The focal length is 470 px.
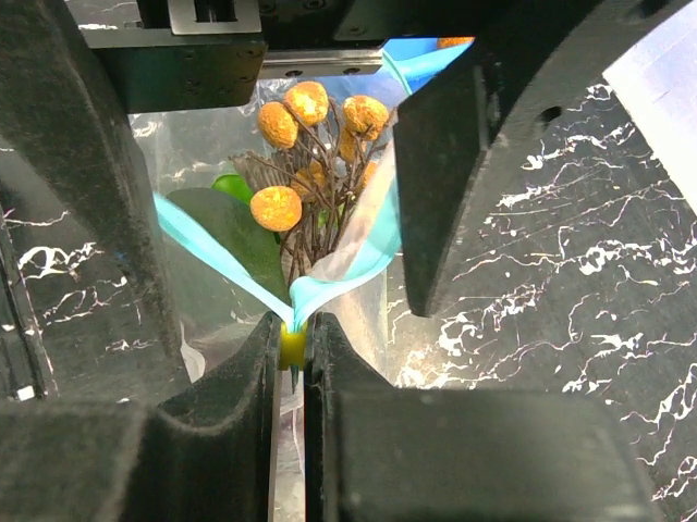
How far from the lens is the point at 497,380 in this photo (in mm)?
445

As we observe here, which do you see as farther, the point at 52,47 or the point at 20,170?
the point at 20,170

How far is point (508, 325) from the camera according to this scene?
467 millimetres

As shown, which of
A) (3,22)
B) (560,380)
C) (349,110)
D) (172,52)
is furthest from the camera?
(560,380)

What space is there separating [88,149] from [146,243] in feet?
0.096

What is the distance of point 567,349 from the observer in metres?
0.476

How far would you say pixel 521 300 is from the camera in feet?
1.578

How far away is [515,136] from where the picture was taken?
0.122 metres

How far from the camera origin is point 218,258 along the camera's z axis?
0.497ft

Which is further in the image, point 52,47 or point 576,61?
point 576,61

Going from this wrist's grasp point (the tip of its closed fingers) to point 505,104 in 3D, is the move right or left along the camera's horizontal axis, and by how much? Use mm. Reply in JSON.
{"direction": "right", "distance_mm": 53}

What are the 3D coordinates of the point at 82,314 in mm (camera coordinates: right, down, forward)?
(-214, 43, 366)

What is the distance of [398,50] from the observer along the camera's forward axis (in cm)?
40.3

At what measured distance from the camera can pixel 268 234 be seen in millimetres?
206

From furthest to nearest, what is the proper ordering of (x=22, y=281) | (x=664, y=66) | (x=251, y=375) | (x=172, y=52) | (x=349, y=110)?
(x=664, y=66) → (x=22, y=281) → (x=349, y=110) → (x=172, y=52) → (x=251, y=375)

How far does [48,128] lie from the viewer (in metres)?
0.082

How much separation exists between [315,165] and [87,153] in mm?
138

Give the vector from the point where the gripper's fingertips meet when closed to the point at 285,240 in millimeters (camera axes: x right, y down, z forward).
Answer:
(-12, -28, 60)

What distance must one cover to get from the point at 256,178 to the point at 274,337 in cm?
11.7

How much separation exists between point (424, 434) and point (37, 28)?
7.4cm

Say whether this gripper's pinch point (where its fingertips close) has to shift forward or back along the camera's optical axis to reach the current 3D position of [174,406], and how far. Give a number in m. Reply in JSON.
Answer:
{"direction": "back", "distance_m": 0.072}

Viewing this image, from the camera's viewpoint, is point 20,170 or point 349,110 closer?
point 349,110

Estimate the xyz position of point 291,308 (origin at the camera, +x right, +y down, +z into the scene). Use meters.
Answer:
(-0.017, 0.014, 0.140)

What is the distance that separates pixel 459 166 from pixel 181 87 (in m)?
0.081

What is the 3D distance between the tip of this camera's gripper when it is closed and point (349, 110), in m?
0.118

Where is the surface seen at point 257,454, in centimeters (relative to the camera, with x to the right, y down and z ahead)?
(-1.4, 3.0, 7.2)

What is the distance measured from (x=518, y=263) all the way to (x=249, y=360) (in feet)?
1.448
